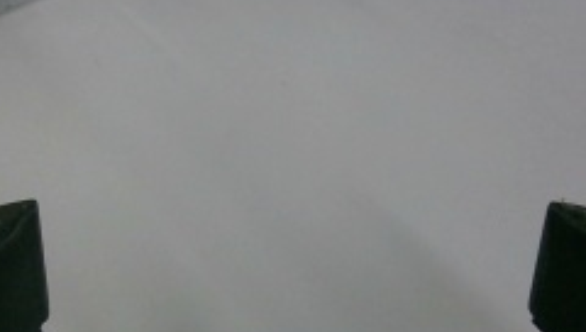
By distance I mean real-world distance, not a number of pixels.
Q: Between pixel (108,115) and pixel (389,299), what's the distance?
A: 14 centimetres
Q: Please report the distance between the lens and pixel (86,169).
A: 21 centimetres
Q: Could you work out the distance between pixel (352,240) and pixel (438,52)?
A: 12 centimetres
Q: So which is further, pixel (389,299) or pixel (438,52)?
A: pixel (438,52)
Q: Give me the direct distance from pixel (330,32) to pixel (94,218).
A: 15 centimetres
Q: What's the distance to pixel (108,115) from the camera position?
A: 23 centimetres
